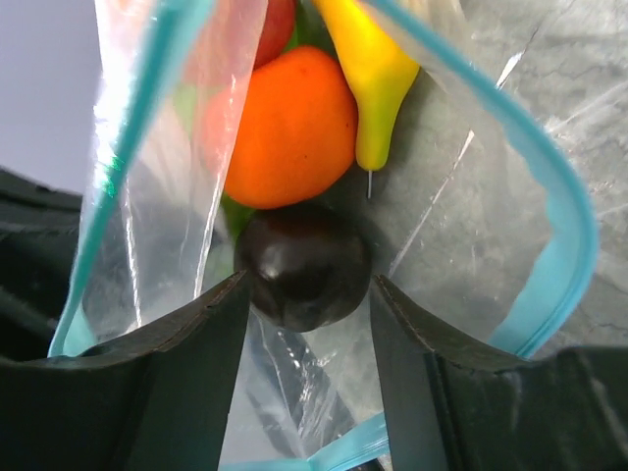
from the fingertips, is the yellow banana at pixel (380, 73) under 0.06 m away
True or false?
false
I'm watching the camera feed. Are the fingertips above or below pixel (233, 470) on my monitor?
above
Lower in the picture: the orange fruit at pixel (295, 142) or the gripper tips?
the gripper tips
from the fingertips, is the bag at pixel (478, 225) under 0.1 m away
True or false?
true
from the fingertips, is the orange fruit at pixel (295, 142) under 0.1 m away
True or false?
true
